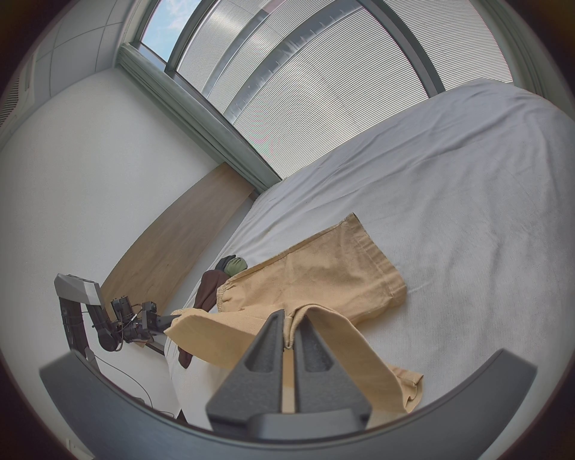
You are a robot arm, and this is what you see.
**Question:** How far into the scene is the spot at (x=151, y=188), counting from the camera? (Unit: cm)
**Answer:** About 88.6 centimeters.

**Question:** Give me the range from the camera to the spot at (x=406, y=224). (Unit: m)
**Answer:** About 0.238 meters.

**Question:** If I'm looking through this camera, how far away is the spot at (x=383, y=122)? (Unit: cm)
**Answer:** About 68.5 centimeters.

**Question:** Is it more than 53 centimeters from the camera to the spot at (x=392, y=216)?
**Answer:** No.

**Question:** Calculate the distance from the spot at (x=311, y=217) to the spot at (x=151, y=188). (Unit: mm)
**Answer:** About 1158 millimeters.

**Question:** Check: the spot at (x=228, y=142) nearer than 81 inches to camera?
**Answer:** Yes.

